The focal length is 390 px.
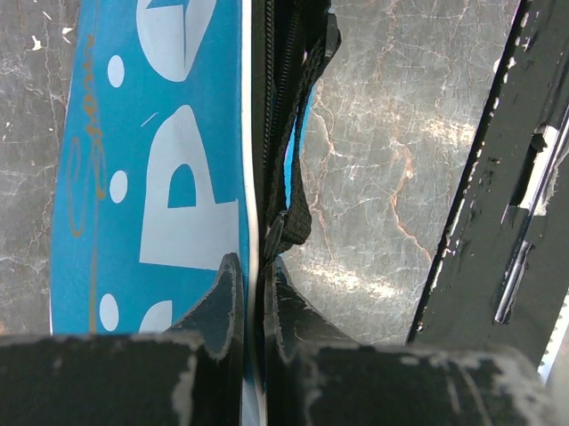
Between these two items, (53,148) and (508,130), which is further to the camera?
(508,130)

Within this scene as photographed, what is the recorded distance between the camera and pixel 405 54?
1.005ft

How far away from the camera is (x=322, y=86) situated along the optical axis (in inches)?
11.92

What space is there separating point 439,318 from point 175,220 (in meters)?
0.25

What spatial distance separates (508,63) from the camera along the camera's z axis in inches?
12.40

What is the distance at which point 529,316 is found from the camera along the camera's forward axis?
0.34 m

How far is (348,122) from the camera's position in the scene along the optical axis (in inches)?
12.14

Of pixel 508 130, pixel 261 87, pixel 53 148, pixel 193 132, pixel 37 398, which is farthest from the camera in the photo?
pixel 508 130

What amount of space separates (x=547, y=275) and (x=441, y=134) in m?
0.15

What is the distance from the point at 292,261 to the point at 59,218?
18.3 cm

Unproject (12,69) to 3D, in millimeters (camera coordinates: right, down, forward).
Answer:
(-207, -109, 278)

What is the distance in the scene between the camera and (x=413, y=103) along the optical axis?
311 mm

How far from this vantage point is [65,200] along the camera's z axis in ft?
0.89

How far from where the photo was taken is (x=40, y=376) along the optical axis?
0.03m

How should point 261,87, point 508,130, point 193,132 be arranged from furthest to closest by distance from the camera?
point 508,130
point 193,132
point 261,87

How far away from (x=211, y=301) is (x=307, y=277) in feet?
0.76

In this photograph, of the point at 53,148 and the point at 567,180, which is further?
the point at 567,180

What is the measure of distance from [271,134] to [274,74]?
20 millimetres

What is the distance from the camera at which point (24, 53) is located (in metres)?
0.28

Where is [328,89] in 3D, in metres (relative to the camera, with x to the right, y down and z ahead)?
(0.034, -0.097, 0.304)

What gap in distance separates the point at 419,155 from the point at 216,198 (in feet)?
0.70

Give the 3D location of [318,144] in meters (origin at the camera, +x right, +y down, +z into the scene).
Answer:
(0.026, -0.054, 0.308)

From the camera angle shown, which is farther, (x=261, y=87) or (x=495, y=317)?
(x=495, y=317)
